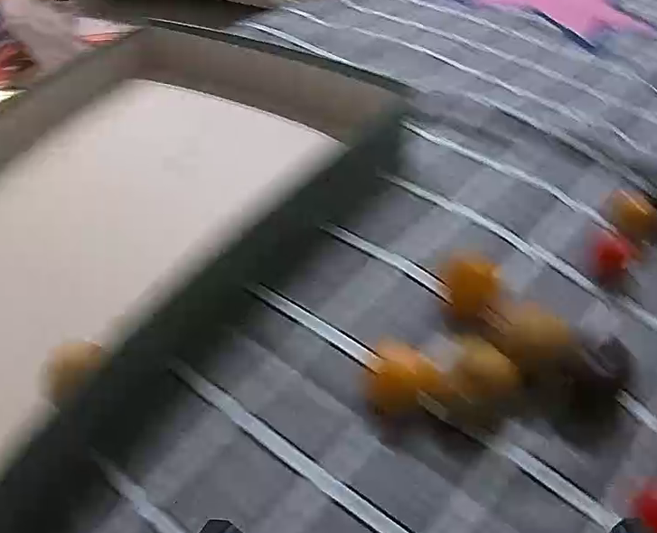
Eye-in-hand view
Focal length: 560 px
<question>Which one is more distant from the lens: the point at [29, 499] or the point at [392, 143]?
A. the point at [29, 499]
B. the point at [392, 143]</question>
<answer>B.</answer>
<question>Is the point at [546, 73] further back in the scene than the point at [427, 309]?
A. No
B. Yes</question>
<answer>B.</answer>
<question>How far from the camera would you say the point at [495, 81] is?
A. 8.9 inches
B. 12.9 inches</question>
<answer>B.</answer>
<question>Let me check the distance from the point at [460, 502] to the point at [258, 152].
A. 14.7 inches
B. 28.6 inches
C. 55.6 inches
D. 7.6 inches</question>
<answer>D.</answer>
<question>Where along the depth axis is the point at [460, 502], counting from the camera?
A. 8.6 inches
B. 5.9 inches</question>
<answer>B.</answer>
<question>distance camera the point at [258, 152]
A. 10.8 inches
B. 5.8 inches</question>
<answer>A.</answer>
<question>Between the point at [546, 73] and the point at [427, 309], how far is it?
A. 17.2 inches
B. 8.9 inches</question>
<answer>B.</answer>
